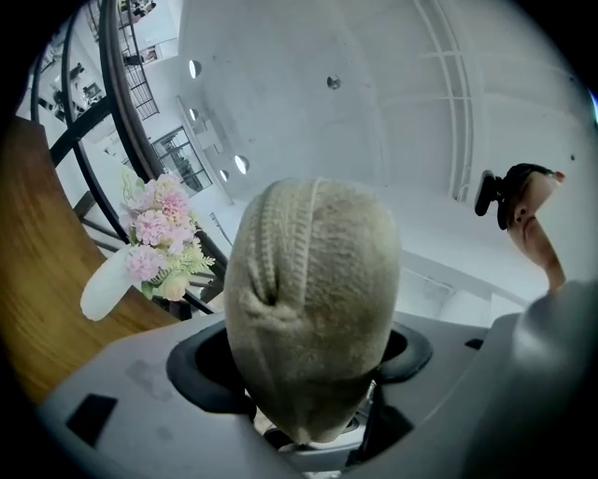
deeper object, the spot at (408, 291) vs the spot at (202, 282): The spot at (408, 291)
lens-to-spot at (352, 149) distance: 2.24 meters
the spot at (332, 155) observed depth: 2.64 meters
